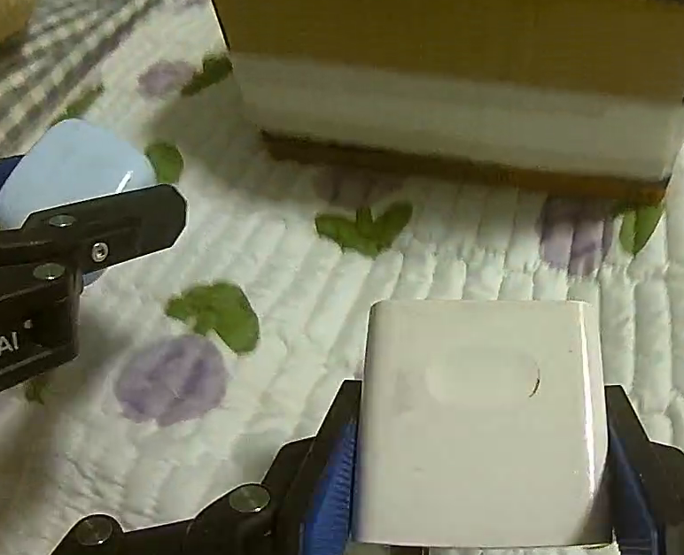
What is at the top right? A brown and white box
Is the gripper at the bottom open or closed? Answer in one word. Closed
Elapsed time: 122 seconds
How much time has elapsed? 122 seconds have elapsed.
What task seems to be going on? A robot seems to be picking up or moving a white object over a quilted cloth, near a box.
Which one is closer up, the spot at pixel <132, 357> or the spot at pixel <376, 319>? spot at pixel <376, 319>
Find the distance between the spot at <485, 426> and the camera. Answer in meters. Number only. 0.095
